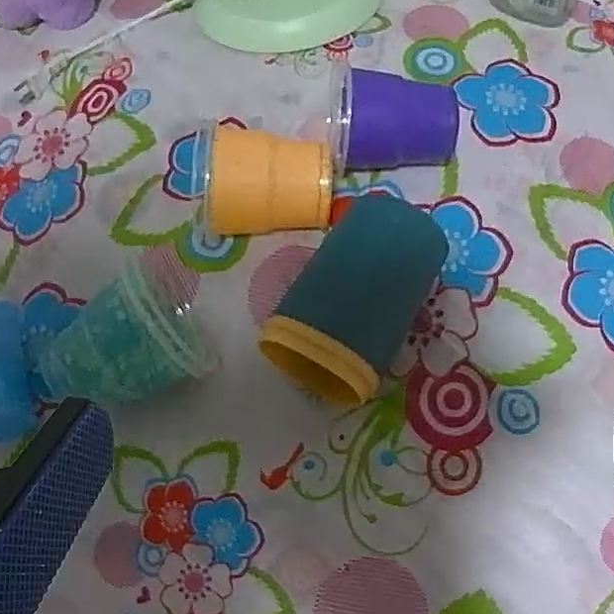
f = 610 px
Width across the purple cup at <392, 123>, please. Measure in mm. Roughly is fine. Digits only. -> 79
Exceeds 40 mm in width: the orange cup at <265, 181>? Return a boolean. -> true
